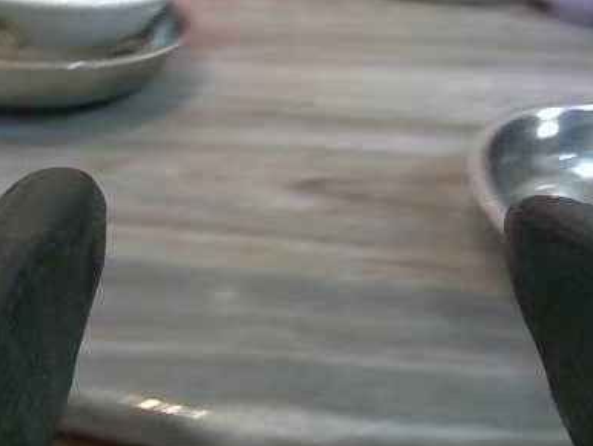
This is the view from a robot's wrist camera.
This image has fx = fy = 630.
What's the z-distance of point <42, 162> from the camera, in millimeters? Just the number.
271

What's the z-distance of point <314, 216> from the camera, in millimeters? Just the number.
257

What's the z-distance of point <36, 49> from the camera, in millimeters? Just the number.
282

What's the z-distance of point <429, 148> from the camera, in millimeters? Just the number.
307

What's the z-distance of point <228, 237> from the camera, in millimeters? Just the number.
240

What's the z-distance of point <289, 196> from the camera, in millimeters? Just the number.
266

